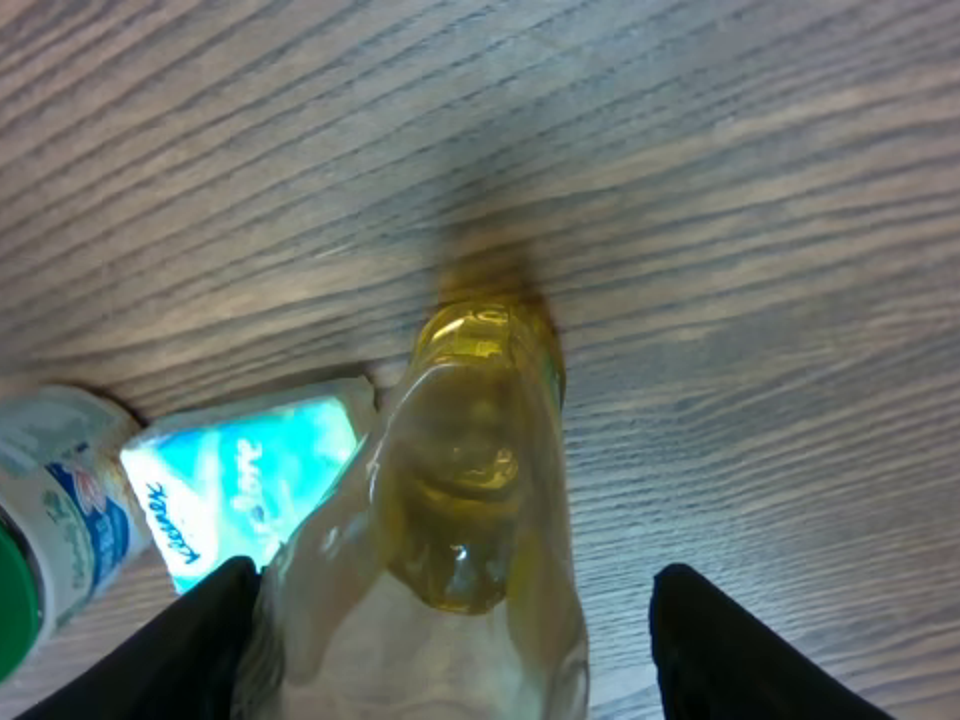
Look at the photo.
[request] Does reaching the teal packet mean moving the hand left or right?
[reply] left
[request] How far must the end effector move forward until its tips are level with the teal packet (cm)?
[reply] 8.1
